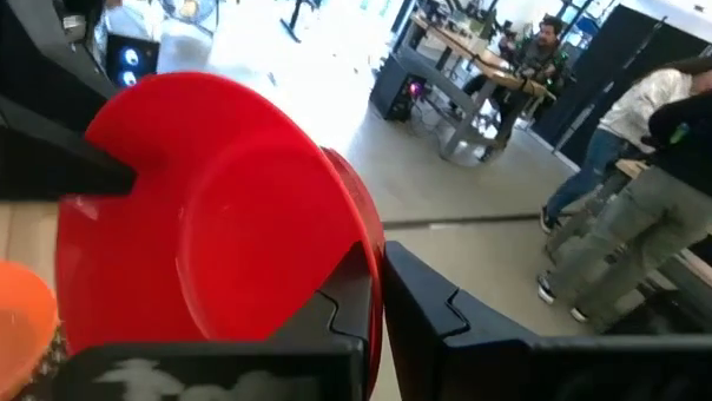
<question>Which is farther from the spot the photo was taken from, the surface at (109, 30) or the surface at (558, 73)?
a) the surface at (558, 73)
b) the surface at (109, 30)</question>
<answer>a</answer>
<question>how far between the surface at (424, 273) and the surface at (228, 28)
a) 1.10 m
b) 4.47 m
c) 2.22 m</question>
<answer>b</answer>
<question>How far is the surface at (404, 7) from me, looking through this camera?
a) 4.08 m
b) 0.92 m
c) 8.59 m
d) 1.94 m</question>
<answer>a</answer>
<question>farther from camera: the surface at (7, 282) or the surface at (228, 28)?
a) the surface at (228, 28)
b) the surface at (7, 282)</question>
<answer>a</answer>
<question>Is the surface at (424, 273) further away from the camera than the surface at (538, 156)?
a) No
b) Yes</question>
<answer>a</answer>
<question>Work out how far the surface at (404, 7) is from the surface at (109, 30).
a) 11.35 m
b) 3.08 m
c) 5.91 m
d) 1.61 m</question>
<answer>b</answer>
